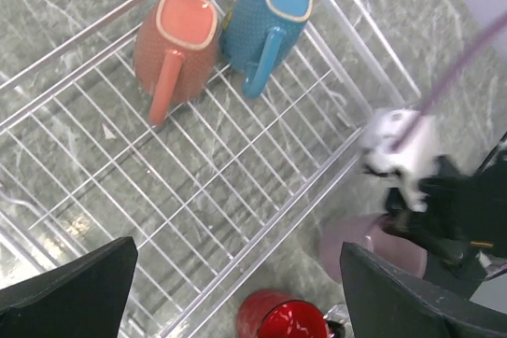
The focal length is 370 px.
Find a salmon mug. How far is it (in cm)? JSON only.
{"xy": [175, 53], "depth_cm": 30.8}
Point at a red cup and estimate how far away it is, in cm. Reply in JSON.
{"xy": [285, 333], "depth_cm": 45.7}
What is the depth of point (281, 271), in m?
0.48
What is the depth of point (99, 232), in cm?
41.2
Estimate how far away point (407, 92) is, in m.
0.57
